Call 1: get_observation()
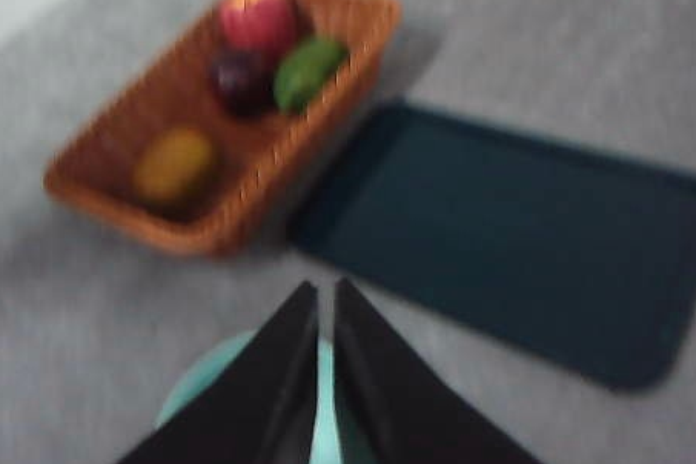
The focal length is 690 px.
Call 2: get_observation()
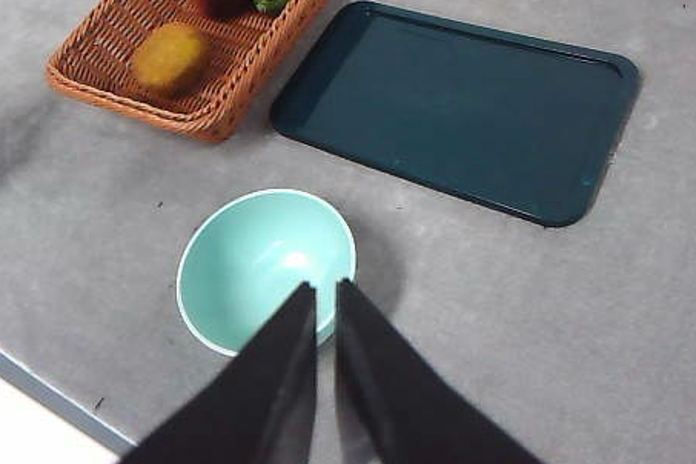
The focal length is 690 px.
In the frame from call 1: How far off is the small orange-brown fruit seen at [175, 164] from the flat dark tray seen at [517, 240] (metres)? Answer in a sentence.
The distance of the flat dark tray seen at [517, 240] from the small orange-brown fruit seen at [175, 164] is about 0.252 m.
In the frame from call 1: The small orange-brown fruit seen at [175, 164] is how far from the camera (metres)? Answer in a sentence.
The distance between the lens and the small orange-brown fruit seen at [175, 164] is 0.521 m.
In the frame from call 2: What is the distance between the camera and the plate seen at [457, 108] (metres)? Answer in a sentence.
The z-distance from the camera to the plate seen at [457, 108] is 0.555 m.
